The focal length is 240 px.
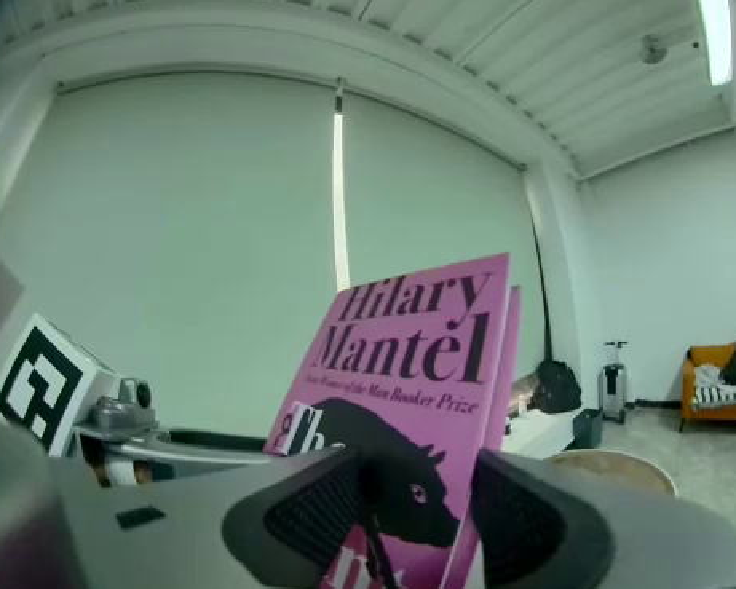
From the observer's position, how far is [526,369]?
4.750 feet

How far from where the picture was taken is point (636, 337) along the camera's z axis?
4.797 ft

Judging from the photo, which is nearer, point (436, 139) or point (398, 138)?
point (398, 138)

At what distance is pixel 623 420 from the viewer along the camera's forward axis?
3.986ft

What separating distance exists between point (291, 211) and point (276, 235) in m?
0.123

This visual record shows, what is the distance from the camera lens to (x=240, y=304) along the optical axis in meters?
0.863

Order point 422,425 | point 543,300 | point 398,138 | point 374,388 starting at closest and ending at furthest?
point 422,425, point 374,388, point 398,138, point 543,300

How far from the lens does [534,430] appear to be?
1105 millimetres

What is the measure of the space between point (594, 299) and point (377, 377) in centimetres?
264.6

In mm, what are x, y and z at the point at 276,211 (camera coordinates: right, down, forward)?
(-377, -342, 982)

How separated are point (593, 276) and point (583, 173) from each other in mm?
1263

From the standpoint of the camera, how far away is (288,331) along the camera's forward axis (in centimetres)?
90.5

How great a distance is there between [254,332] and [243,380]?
6.91 inches

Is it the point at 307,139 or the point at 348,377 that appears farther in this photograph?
the point at 307,139

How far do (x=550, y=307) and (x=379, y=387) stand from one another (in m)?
2.146

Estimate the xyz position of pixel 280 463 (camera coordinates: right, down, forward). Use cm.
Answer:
(-3.6, 6.2, 7.7)

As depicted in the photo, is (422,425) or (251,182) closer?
(422,425)

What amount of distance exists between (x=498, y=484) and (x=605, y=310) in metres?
3.032

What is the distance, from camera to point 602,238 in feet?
6.125

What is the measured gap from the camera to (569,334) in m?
1.475

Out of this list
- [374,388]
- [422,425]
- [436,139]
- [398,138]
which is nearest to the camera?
[422,425]

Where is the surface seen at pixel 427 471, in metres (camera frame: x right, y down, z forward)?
(0.023, 0.077, 0.084)

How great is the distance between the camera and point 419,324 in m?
0.124
